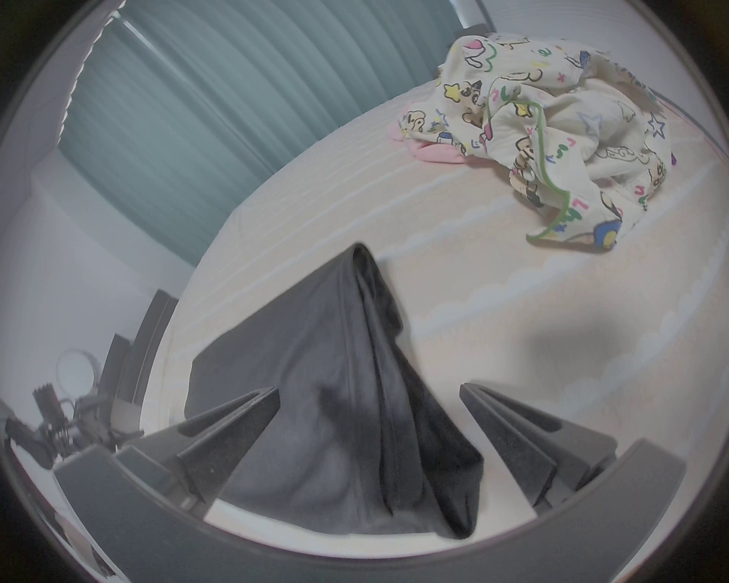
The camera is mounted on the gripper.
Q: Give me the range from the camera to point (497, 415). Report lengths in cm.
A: Around 5.8cm.
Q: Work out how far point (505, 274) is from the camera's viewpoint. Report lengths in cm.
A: Around 11.5cm.
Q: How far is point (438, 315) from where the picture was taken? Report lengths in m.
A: Around 0.126m.
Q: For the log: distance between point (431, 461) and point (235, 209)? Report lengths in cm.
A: Around 153.4cm.
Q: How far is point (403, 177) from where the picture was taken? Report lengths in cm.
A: Around 23.7cm.
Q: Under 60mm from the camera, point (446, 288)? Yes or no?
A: No.
